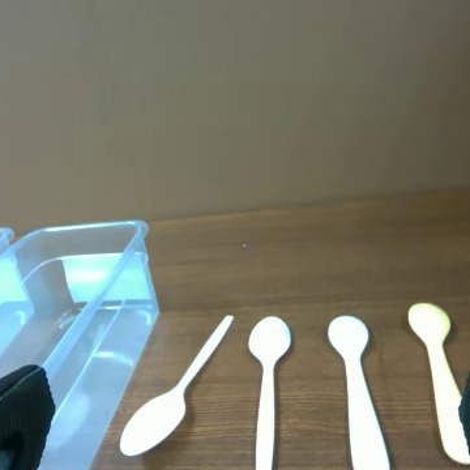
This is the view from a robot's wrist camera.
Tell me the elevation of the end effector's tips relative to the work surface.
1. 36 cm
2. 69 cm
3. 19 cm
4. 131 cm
3. 19 cm

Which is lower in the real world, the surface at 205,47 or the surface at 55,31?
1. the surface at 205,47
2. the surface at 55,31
1. the surface at 205,47

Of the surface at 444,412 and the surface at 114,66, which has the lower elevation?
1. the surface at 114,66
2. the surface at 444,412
2. the surface at 444,412

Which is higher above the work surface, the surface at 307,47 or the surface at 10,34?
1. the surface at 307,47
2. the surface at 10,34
2. the surface at 10,34

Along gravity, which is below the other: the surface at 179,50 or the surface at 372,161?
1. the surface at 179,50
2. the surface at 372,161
2. the surface at 372,161

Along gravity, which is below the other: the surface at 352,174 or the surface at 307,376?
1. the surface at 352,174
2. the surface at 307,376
2. the surface at 307,376

